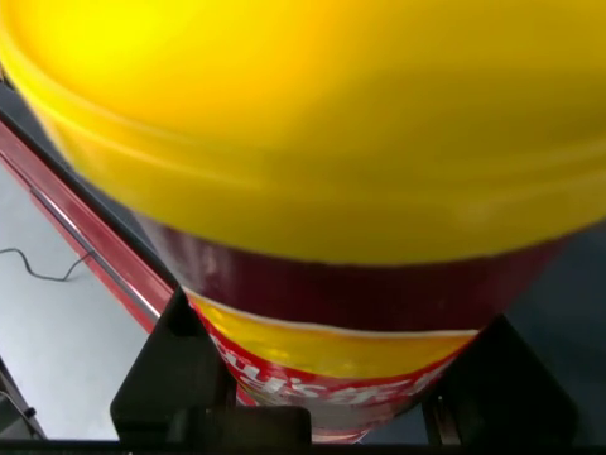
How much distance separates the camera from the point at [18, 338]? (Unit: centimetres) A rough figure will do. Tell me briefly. The point at [18, 338] lies at roughly 122 cm from the camera.
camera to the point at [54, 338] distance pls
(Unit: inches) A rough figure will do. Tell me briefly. The range from the camera to the point at [54, 338] is 48 in.
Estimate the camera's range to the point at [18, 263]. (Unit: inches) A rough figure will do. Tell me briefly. The point at [18, 263] sits 54 in from the camera.
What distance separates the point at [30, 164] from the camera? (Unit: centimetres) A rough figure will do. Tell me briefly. The point at [30, 164] has a depth from the camera of 40 cm.
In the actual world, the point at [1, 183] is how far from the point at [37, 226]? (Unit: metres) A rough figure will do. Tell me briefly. From the point at [1, 183] to the point at [37, 226] it is 0.29 m.
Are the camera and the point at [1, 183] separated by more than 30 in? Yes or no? Yes
